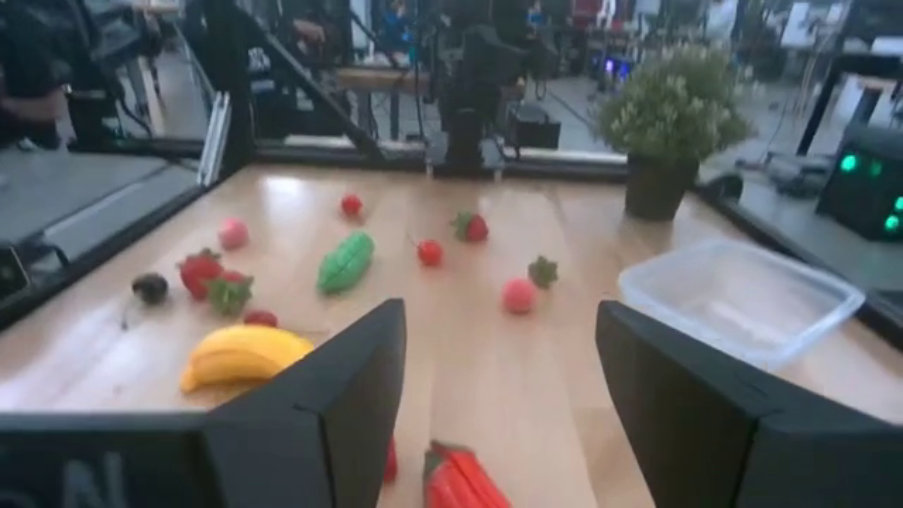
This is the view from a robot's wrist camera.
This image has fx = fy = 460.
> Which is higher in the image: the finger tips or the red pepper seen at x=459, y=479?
The finger tips are higher in the image.
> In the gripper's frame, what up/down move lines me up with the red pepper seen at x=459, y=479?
The gripper should go 12.6 centimetres down.
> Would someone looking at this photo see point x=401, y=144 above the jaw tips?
Yes.
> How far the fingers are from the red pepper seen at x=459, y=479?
The gap is 14.7 centimetres.
